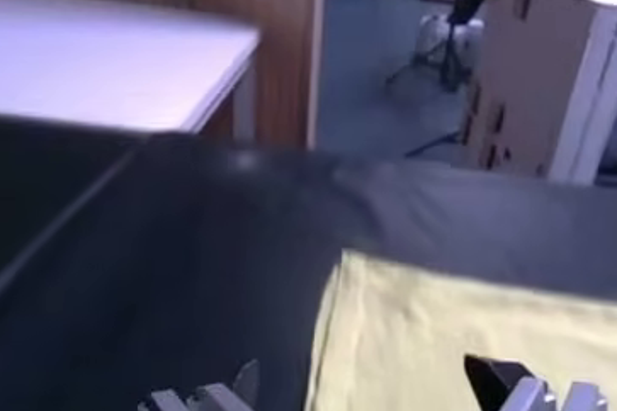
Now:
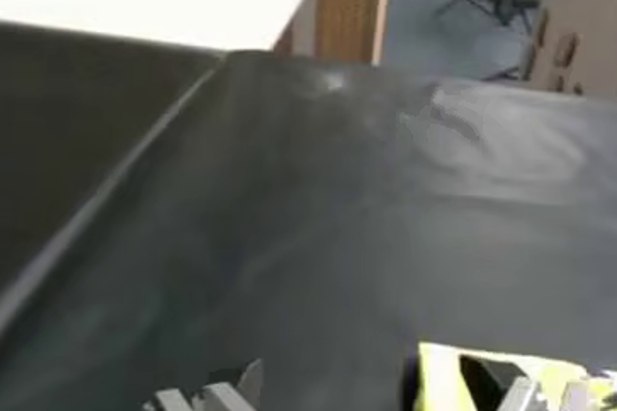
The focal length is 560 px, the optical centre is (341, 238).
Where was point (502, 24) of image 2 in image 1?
[448, 91]
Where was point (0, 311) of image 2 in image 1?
out of view
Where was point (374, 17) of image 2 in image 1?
[306, 94]
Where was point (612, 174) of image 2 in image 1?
[486, 242]
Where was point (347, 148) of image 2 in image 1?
[246, 225]
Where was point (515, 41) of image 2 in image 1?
[459, 107]
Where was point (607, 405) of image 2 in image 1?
out of view
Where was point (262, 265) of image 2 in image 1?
[150, 337]
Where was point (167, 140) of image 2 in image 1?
[78, 221]
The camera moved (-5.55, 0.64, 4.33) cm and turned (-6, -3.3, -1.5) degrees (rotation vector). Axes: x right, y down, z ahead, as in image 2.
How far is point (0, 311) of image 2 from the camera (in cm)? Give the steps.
Same point in image 1: out of view, so can't triangulate
Estimated depth: about 27.5 cm
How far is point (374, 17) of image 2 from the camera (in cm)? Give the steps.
Same point in image 1: (306, 94)
Lens distortion: small
With the camera's turn undone = (306, 94) rotated by (6, 3.3, 1.5) degrees = (342, 29)
Parallax in x = 342 - 374 = -32 px
Pixels from centre = 342 - 341 = 1 px
Depth = (focal length * move right - pixels from centre * move ahead) / parallax = (560 * (-5.55) - 1 * 4.33) / (-32) = (-3108 - 4.33) / (-32) = -3112.33 / (-32) = 97.3 cm
